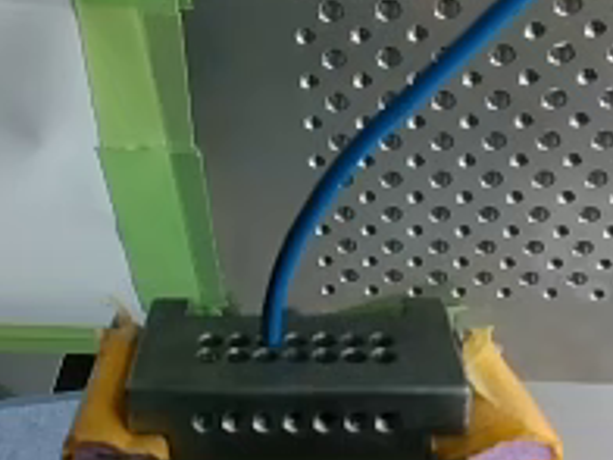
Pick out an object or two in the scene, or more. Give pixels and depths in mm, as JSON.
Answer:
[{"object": "green tape", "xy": [136, 95], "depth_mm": 366}]

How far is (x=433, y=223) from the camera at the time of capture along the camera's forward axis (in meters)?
0.403

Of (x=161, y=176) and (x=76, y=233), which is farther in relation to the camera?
(x=76, y=233)

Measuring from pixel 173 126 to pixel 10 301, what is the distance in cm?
15.9

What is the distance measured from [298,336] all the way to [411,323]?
0.015 meters

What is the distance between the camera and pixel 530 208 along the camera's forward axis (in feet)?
1.286

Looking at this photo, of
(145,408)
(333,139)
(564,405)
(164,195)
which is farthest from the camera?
(564,405)

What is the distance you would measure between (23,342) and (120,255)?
0.354 feet

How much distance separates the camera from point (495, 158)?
1.227ft

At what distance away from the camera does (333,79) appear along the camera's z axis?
35.2 centimetres

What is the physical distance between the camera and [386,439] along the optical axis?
0.375ft

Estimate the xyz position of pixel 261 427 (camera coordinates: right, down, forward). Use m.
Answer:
(-0.005, 0.024, 0.113)

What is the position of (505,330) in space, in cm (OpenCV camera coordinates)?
(9.5, 4.8, 45.2)

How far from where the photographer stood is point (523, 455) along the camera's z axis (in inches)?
4.52

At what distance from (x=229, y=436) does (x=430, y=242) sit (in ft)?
1.005

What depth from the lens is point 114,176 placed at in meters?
0.398

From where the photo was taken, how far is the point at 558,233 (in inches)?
15.91

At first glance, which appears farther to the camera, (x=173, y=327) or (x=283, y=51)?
(x=283, y=51)
